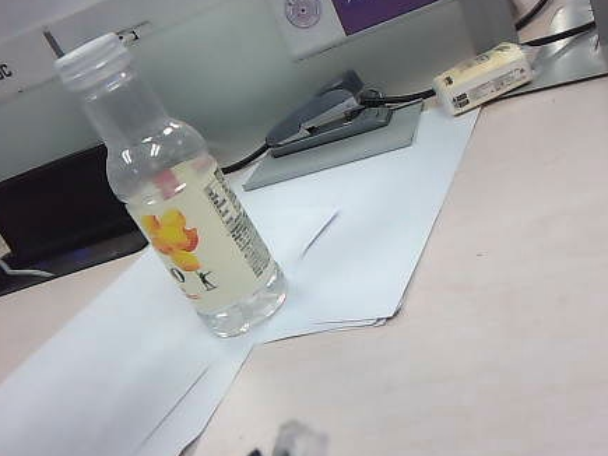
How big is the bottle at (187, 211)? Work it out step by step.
True size ≈ 20.0 cm
Endpoints: (81, 46), (259, 321)
Size in the image = √((259 - 81)² + (321 - 46)²) = 328 px
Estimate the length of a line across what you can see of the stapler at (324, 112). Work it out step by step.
True size ≈ 5.0 cm
Endpoints: (318, 93), (333, 140)
Size in the image = √((333 - 318)² + (140 - 93)²) = 49 px
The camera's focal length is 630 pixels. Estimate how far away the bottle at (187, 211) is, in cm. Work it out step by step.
Distance = focal length × true size / size in the image = 630 × 20.0 / 328 = 38.4 cm
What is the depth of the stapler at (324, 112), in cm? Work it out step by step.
Distance = focal length × true size / size in the image = 630 × 5.0 / 49 = 64.3 cm
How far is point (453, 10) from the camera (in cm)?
60.5
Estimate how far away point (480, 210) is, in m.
0.43
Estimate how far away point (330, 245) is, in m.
0.48
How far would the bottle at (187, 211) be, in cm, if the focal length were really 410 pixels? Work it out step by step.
Distance = focal length × true size / size in the image = 410 × 20.0 / 328 = 25.0 cm
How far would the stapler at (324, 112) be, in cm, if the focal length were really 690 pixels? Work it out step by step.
Distance = focal length × true size / size in the image = 690 × 5.0 / 49 = 70.4 cm
